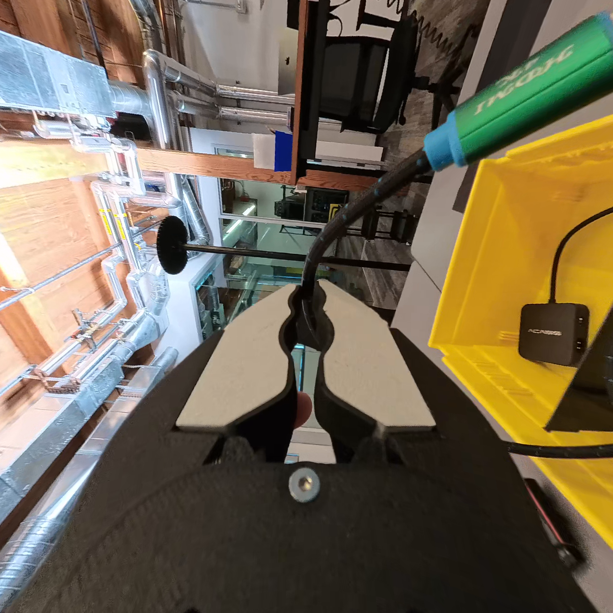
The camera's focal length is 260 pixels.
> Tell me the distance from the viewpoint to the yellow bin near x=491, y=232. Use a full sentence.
From where the picture was taken, the yellow bin near x=491, y=232 is about 10.9 in away.
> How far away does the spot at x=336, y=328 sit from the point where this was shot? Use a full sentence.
In this image, the depth of the spot at x=336, y=328 is roughly 3.7 in.
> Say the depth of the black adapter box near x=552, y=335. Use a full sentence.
The estimated depth of the black adapter box near x=552, y=335 from the camera is 10.2 in.
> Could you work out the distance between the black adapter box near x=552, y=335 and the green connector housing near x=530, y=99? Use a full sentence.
The green connector housing near x=530, y=99 lies at a distance from the black adapter box near x=552, y=335 of about 11.5 in.
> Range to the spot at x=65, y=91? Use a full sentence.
The distance between the lens and the spot at x=65, y=91 is 65.2 in.
